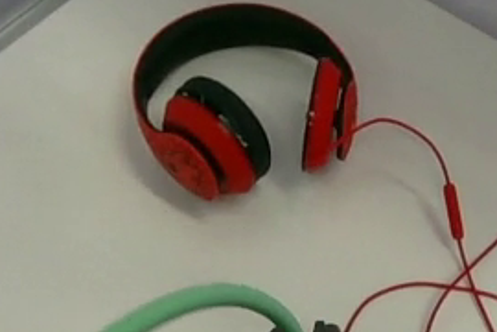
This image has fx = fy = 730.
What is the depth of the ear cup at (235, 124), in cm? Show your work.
Physical size ≈ 7.8 cm
Opposite edges: (192, 79), (269, 160)
Size in pixels = √((269 - 192)² + (160 - 79)²) = 112 px
Depth = focal length · physical size / size in pixels = 730 · 7.8 / 112 = 50.8 cm
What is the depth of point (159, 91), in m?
0.596
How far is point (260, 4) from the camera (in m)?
0.609
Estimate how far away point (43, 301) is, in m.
0.518
